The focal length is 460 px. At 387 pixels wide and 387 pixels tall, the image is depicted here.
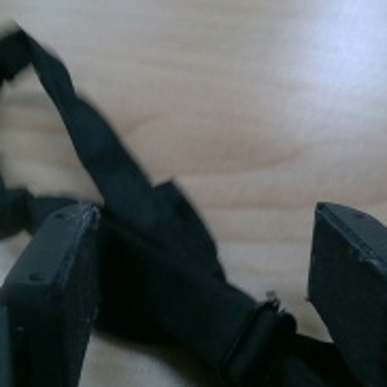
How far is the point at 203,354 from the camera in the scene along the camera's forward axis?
0.09m

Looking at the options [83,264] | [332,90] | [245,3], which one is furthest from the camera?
[245,3]

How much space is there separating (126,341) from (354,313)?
0.05m

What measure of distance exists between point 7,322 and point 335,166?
0.11 m

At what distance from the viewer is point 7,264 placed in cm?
11.4

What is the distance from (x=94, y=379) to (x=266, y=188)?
0.07m

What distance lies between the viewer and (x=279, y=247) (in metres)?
0.13

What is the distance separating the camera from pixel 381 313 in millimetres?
72

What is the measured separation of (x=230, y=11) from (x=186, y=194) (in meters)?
0.09

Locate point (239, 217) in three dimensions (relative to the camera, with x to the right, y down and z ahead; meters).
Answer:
(0.013, 0.007, 0.132)

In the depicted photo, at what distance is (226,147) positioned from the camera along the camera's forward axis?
5.80 inches

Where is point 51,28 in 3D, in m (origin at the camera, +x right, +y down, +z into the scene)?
(-0.057, -0.066, 0.186)

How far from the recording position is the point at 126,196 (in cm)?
11.5

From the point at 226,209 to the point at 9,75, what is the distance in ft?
0.27

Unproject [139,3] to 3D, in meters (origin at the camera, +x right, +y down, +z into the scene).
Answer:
(-0.023, -0.079, 0.194)

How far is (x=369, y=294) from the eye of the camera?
0.248 feet

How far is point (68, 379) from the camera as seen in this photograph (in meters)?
0.07

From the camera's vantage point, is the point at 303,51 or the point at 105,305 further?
the point at 303,51

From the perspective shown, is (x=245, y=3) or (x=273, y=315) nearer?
(x=273, y=315)

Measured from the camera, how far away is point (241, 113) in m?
0.16

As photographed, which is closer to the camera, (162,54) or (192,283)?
(192,283)

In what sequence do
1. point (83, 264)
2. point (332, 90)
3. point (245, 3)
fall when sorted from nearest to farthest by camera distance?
point (83, 264) → point (332, 90) → point (245, 3)
